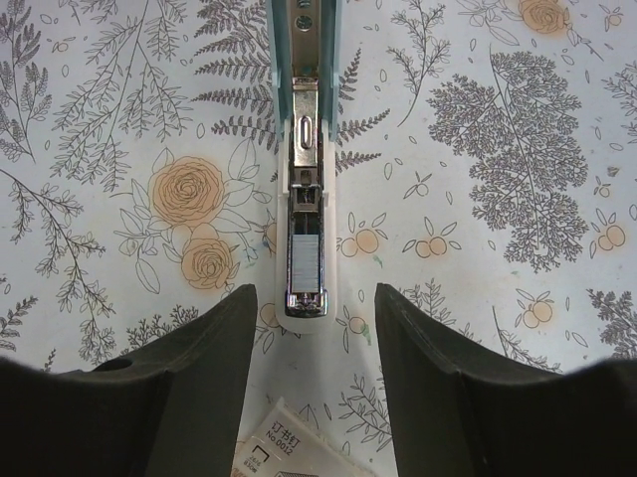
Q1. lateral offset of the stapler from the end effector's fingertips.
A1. Left by 0.5 cm

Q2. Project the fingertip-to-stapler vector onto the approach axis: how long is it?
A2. 7.8 cm

